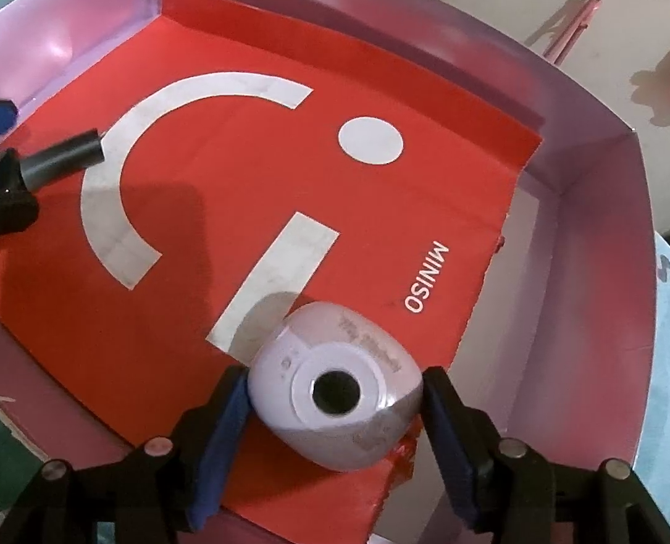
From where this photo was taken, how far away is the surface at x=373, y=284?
6 in
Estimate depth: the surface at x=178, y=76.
7 in
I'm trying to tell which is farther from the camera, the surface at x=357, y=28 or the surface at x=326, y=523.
the surface at x=357, y=28
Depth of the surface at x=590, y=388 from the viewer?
4 in
